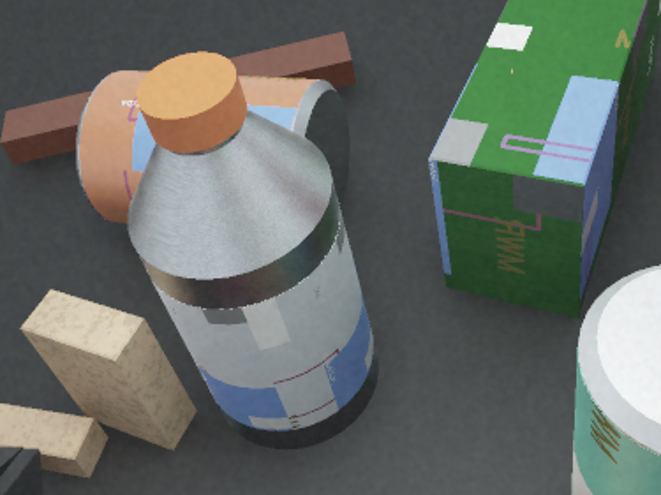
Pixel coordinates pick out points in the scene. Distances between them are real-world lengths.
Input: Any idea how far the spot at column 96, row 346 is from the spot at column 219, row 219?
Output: 8.2 centimetres
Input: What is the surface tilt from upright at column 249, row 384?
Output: 0°
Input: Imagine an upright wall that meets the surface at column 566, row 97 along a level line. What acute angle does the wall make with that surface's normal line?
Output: 0°
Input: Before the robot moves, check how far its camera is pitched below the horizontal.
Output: 48°
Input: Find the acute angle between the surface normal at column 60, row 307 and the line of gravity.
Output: 0°
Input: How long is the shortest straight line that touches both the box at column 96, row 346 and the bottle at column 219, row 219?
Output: 0.9 centimetres
